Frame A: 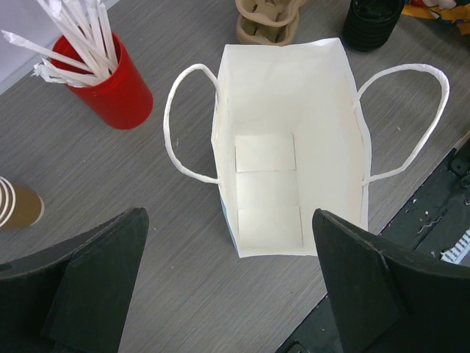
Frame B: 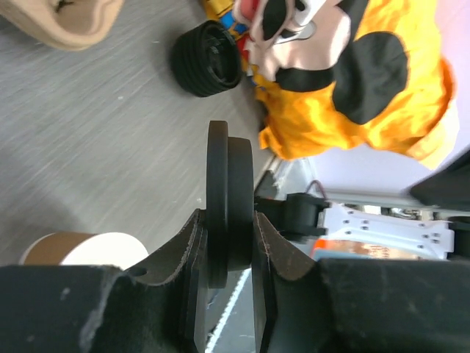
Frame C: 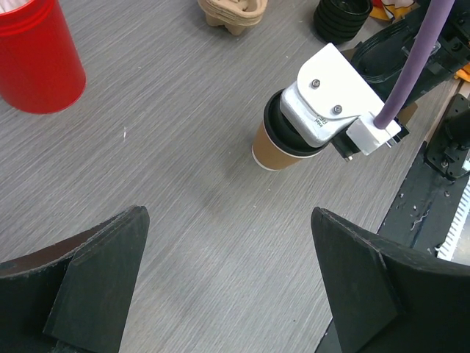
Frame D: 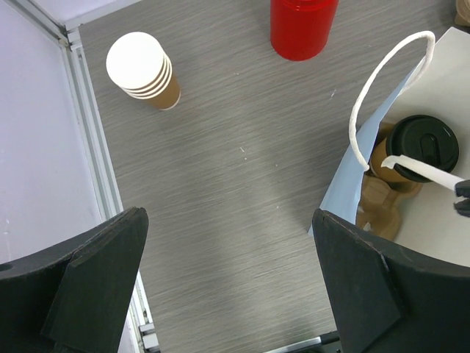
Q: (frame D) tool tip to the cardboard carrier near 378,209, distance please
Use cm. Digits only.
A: 37.4
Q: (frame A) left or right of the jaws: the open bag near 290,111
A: right
